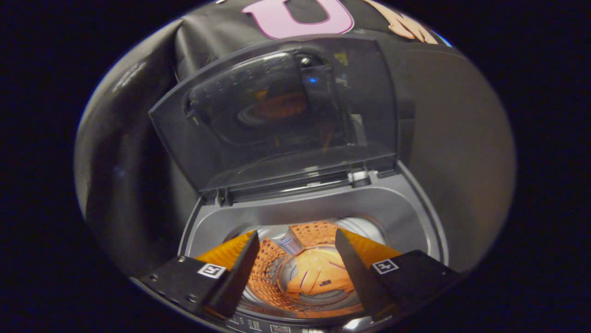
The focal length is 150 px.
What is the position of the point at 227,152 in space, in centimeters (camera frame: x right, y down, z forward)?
(-9.3, -3.0, 17.9)

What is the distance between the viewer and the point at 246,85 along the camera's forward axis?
0.408ft

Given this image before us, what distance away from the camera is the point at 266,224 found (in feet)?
0.746

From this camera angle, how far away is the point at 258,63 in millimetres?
108

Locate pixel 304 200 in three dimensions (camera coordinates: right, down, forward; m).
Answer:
(0.006, 0.041, 0.188)

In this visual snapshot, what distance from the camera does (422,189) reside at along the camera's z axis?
0.133 m

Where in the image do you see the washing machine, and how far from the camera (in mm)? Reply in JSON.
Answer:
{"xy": [415, 203], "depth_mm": 127}

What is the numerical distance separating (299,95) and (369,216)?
20.0 cm

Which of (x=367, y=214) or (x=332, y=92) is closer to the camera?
(x=332, y=92)

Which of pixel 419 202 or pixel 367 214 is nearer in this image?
pixel 419 202

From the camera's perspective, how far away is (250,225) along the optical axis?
22.7 centimetres

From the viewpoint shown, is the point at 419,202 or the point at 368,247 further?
the point at 419,202

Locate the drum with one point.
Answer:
(268, 272)

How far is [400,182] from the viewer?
15.8 centimetres

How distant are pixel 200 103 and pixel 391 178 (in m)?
0.259

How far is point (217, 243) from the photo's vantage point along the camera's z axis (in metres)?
0.208

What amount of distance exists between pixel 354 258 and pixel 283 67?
0.657 ft

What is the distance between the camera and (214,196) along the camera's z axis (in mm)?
224

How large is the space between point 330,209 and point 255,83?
7.72 inches
